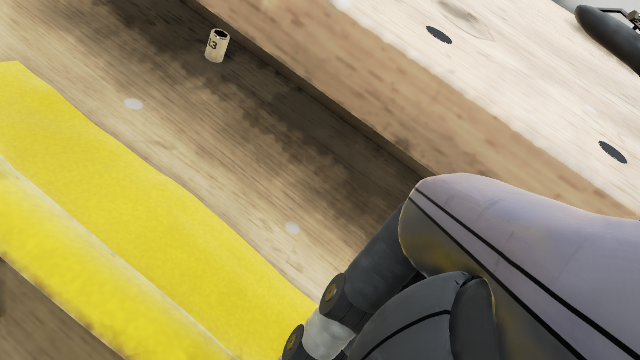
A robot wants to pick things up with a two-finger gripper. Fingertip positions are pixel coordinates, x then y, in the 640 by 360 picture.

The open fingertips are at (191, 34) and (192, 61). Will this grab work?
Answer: No

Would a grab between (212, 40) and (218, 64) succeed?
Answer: Yes

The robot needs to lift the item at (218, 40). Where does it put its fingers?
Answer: [[195, 45], [234, 60]]

